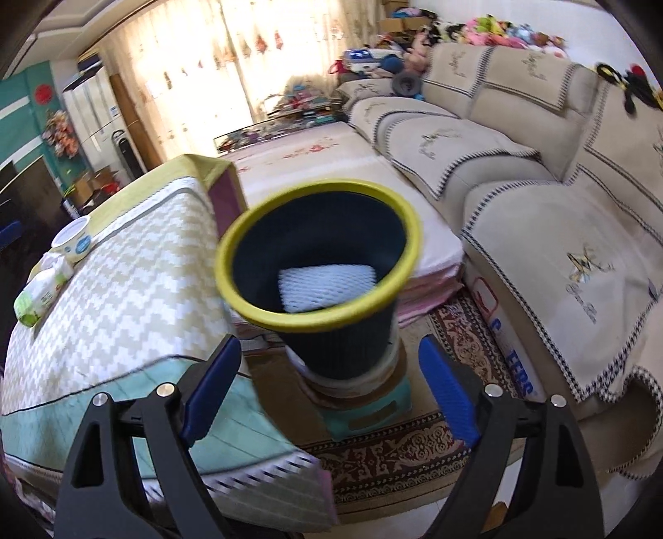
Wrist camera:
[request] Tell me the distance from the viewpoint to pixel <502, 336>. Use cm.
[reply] 67.4cm
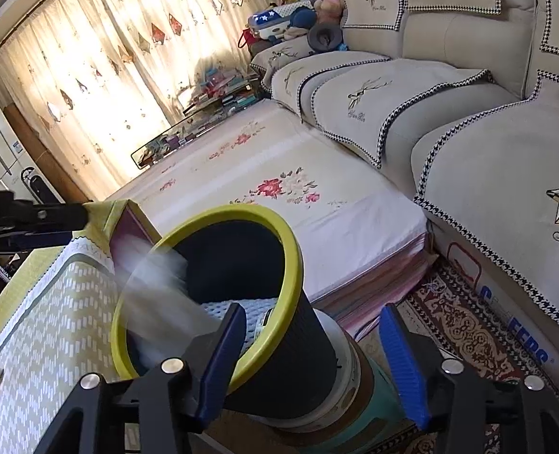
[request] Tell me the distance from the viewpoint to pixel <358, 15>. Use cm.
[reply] 141.3cm
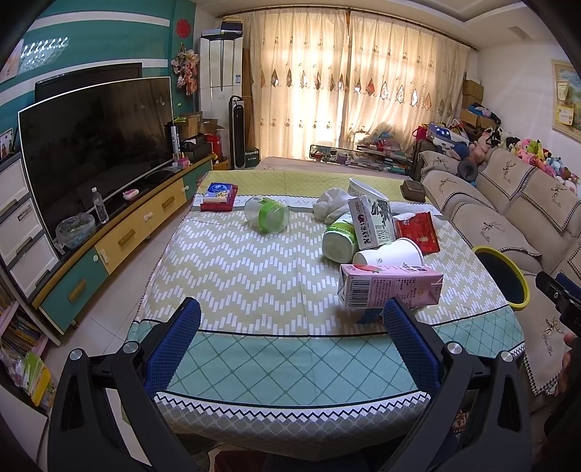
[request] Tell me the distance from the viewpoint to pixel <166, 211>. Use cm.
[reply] 157.6cm
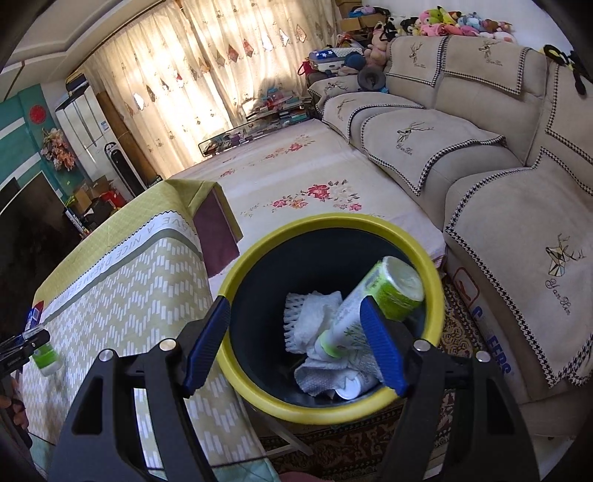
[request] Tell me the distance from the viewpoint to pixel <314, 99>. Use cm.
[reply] 193.6cm
